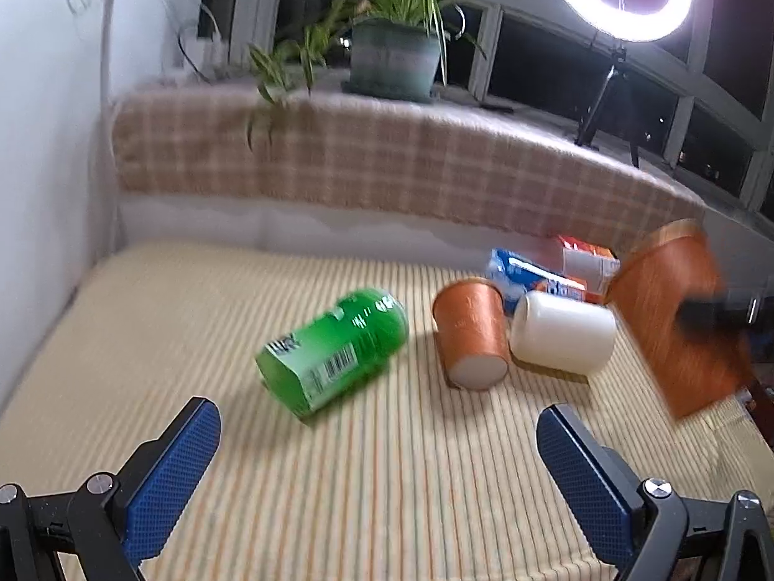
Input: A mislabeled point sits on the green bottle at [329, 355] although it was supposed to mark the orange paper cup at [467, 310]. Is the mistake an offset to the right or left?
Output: Left.
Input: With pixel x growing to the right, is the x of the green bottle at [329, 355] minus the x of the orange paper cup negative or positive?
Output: Negative.
